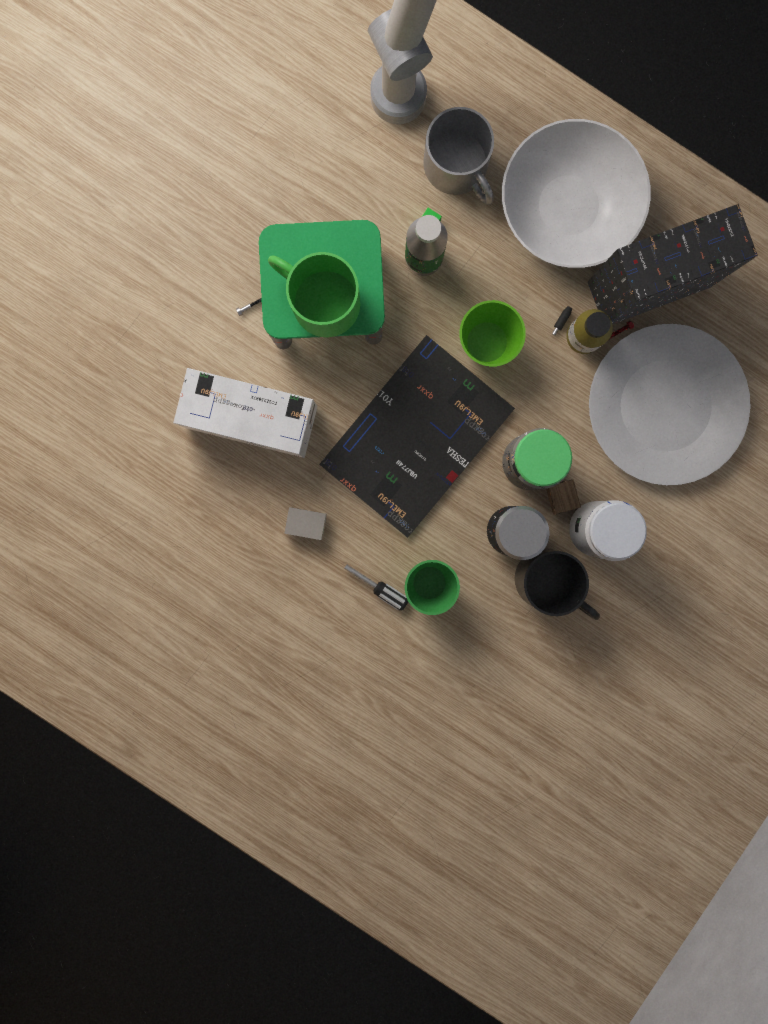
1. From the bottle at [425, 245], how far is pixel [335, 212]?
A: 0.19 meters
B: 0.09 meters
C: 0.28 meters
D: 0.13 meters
A
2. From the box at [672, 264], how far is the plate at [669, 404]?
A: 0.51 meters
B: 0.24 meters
B
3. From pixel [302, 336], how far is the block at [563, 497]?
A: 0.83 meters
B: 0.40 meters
B
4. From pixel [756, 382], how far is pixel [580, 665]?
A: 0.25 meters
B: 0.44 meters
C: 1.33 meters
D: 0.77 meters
B
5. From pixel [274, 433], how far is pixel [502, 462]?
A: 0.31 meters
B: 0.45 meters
A
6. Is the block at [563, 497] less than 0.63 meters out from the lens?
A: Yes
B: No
B
